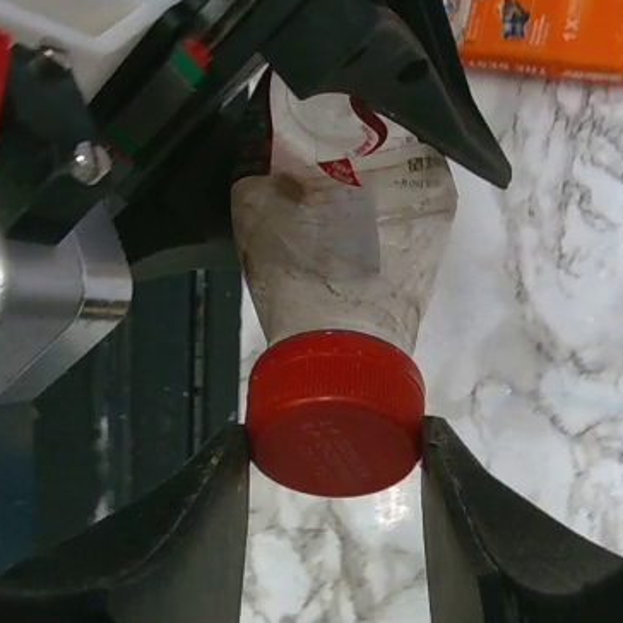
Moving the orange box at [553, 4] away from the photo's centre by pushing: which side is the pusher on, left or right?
left
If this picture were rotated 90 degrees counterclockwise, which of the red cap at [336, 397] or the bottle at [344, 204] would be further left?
the bottle
